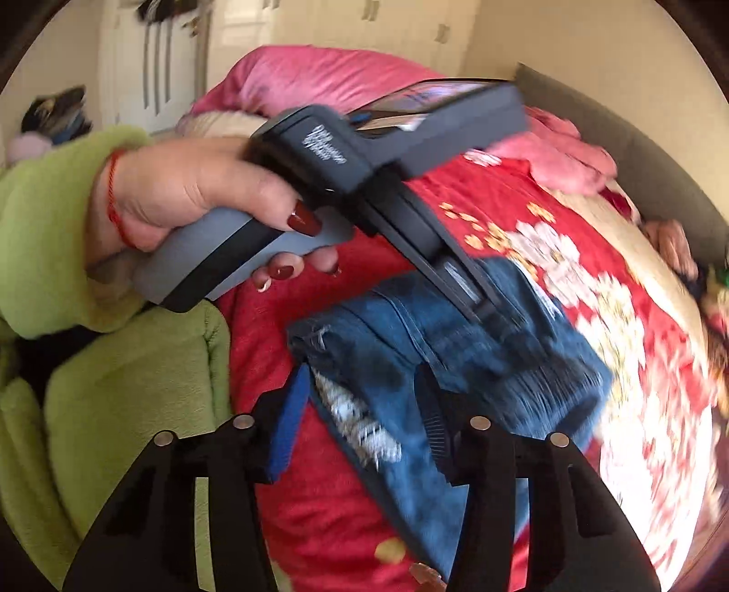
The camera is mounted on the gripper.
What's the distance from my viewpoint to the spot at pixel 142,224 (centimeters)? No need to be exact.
10 cm
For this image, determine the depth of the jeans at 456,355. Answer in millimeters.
144 mm
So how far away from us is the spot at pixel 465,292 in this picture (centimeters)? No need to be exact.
12 cm
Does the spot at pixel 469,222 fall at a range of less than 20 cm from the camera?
No
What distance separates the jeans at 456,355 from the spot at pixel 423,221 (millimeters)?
79 mm
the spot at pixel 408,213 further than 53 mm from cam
Yes
